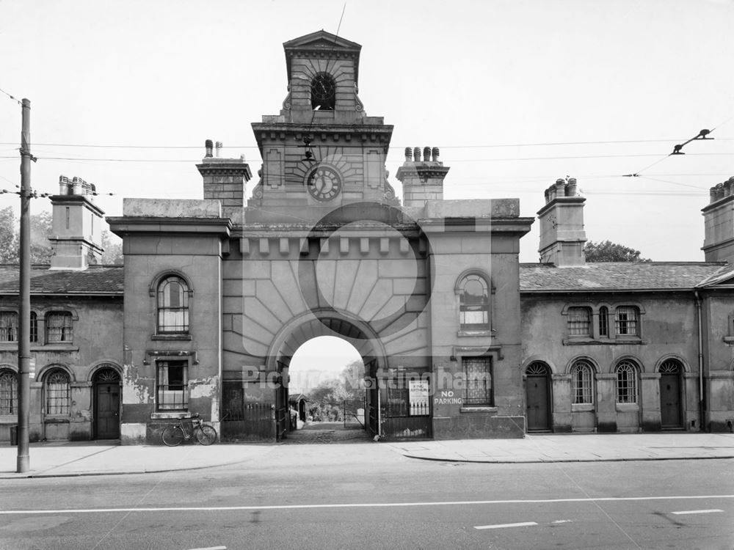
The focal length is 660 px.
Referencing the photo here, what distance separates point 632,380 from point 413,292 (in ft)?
33.3

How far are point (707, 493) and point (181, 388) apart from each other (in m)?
16.3

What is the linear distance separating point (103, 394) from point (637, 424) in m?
21.0

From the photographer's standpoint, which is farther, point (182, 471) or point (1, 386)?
point (1, 386)

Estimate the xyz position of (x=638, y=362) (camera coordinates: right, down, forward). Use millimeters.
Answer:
(10886, 3511, 26438)

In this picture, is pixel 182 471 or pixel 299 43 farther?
pixel 299 43

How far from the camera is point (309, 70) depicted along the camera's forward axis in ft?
86.2

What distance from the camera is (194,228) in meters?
22.8

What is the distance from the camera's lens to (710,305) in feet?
87.2

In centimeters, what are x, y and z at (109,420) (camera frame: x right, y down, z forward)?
(-979, 555, 2514)

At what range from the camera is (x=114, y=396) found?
2531cm

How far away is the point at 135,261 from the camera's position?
22.9 m

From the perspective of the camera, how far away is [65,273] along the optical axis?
26938 millimetres

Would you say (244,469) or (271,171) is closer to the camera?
(244,469)

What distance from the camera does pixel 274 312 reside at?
77.2 ft

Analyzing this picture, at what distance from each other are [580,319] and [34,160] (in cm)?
2035

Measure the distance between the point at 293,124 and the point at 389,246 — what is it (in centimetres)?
615

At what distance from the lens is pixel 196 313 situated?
2286 centimetres

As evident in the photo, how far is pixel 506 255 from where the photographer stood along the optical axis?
2372cm

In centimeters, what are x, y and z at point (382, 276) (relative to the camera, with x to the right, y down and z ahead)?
(54, 7, 2384)

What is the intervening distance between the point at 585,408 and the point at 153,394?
16462mm
